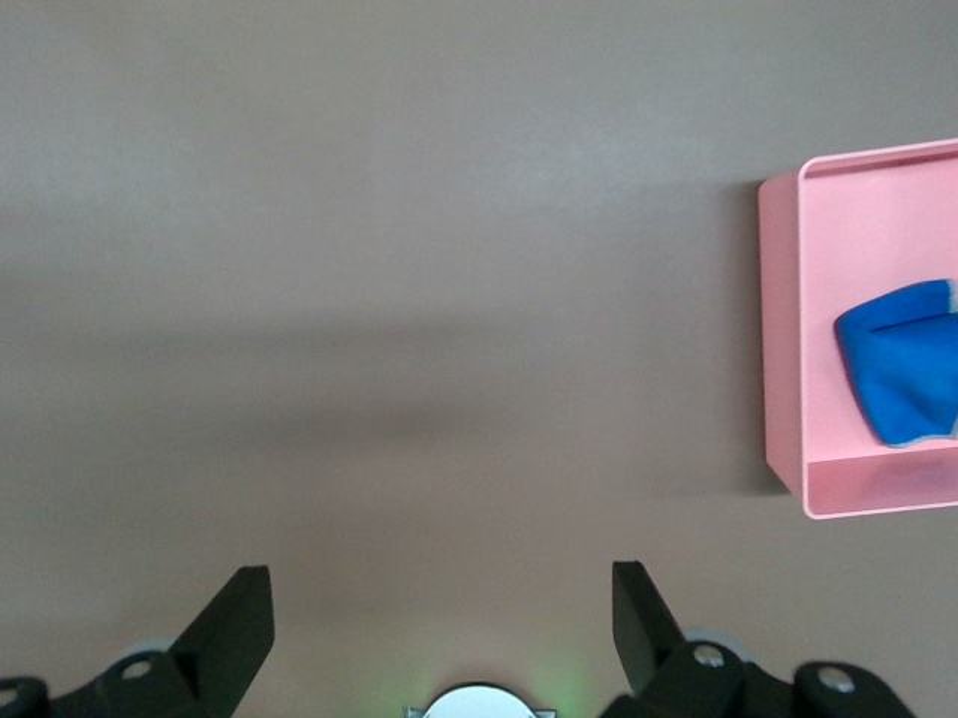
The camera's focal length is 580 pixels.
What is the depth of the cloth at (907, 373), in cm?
61.1
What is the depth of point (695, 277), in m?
0.585
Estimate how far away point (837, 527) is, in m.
0.637
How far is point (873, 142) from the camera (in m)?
0.551
